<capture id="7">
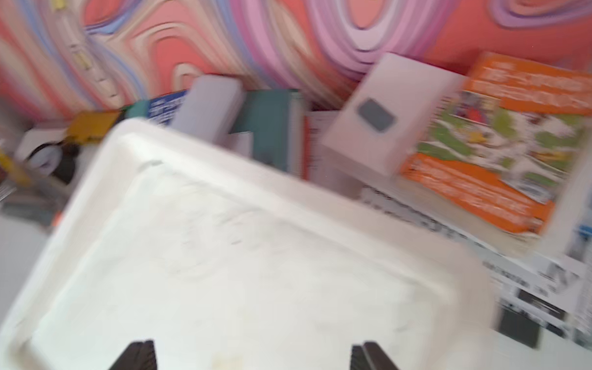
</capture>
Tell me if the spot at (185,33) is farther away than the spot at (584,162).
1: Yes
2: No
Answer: 1
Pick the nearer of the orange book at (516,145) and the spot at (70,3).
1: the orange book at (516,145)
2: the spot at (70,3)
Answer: 1
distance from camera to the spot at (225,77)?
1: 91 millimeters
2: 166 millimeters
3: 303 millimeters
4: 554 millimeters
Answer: 4
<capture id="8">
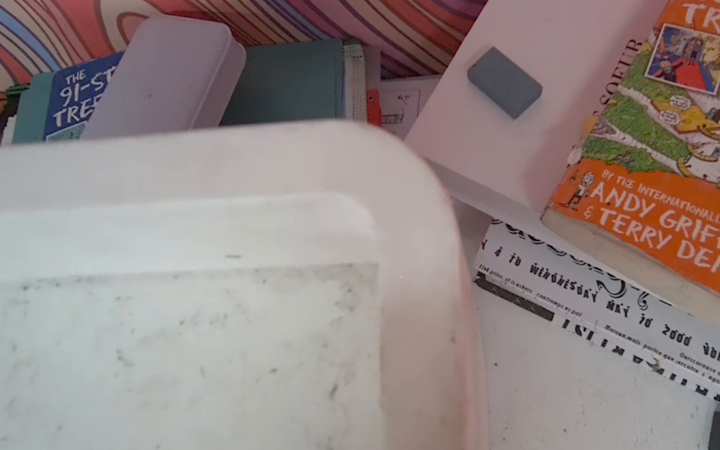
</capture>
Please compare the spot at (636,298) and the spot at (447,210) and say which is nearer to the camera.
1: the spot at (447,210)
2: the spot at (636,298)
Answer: 1
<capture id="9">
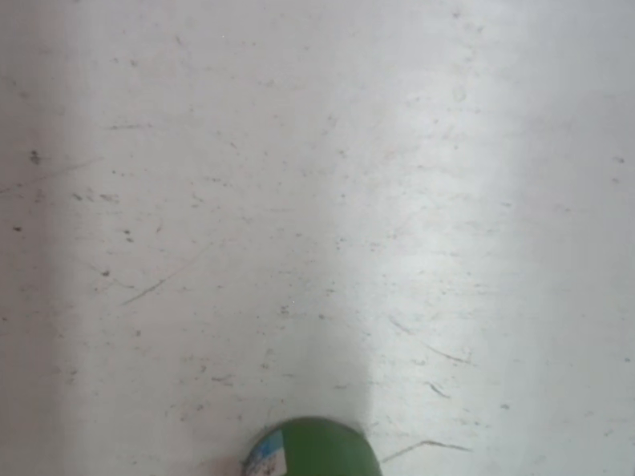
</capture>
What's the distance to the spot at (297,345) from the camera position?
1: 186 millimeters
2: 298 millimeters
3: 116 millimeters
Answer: 3
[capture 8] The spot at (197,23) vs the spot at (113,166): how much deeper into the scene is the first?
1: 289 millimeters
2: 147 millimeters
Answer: 1
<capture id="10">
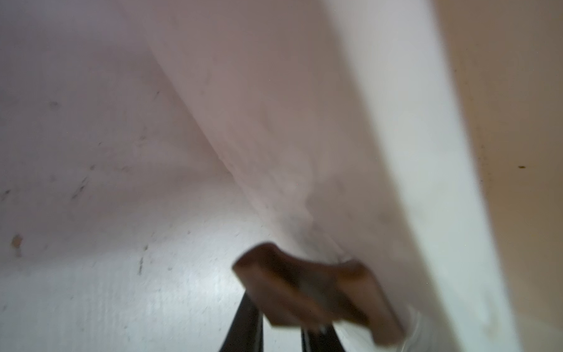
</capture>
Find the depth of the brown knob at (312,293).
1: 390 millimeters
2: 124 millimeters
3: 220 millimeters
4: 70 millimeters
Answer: 4
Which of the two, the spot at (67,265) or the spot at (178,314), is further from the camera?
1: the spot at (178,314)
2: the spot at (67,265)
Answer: 1
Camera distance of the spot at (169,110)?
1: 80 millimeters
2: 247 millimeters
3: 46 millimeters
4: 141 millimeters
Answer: 4
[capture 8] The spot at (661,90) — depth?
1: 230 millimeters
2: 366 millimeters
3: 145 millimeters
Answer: 1
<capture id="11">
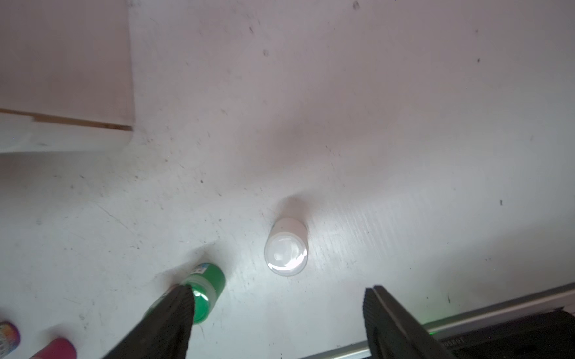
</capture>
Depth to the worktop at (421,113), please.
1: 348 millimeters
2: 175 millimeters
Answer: 2
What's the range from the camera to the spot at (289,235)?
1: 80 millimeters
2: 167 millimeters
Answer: 2
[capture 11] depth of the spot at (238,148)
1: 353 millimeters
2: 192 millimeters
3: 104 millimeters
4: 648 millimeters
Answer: 2
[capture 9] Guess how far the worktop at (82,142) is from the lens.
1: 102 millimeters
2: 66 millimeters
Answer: 1
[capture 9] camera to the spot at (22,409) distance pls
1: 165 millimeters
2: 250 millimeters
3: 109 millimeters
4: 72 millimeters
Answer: 3
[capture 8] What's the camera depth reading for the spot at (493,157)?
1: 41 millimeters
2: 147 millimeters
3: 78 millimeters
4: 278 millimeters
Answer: 4
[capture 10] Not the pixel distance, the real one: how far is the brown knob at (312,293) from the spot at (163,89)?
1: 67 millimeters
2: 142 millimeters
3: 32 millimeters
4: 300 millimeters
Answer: 2
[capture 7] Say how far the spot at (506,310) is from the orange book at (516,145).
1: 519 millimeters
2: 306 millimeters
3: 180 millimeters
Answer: 3
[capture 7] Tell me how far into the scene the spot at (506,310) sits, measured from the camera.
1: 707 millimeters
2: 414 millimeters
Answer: 2
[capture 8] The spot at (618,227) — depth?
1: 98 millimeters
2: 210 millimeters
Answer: 2
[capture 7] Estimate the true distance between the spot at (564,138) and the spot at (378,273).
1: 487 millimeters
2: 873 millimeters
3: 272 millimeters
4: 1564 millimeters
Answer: 3
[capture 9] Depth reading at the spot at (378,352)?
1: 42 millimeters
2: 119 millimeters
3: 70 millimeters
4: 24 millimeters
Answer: 2
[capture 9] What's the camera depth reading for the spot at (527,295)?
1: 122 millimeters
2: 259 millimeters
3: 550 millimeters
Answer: 1
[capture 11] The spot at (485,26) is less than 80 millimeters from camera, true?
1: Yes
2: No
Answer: 2
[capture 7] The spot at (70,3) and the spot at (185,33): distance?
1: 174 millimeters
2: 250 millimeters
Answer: 1
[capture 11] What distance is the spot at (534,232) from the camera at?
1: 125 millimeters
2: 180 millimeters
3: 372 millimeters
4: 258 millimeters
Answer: 2
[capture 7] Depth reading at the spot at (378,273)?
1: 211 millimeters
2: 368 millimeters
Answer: 1
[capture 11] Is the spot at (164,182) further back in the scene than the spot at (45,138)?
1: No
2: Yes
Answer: 2
